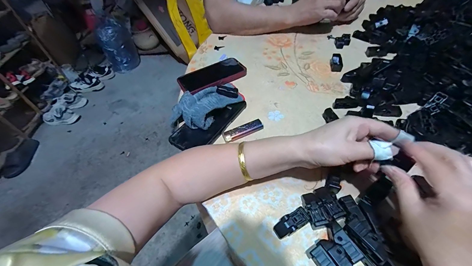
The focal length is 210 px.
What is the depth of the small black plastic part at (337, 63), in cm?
50.3
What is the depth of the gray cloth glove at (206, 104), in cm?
41.9
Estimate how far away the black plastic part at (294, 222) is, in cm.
28.7
